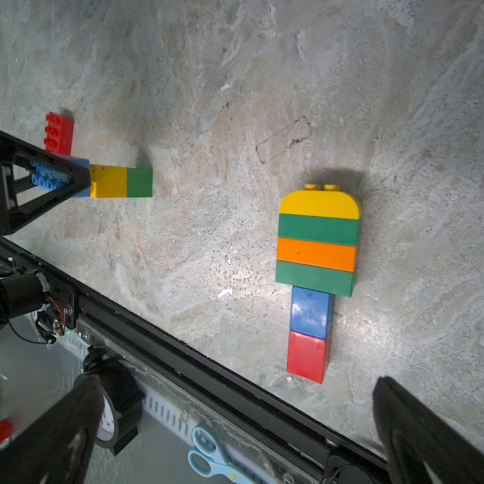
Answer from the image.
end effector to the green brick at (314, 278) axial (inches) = 5
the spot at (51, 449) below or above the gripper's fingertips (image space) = below
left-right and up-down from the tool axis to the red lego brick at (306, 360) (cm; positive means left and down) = (-6, 11)
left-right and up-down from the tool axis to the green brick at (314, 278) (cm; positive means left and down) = (-7, 4)
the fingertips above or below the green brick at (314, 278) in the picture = below
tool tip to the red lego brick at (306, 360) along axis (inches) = 4
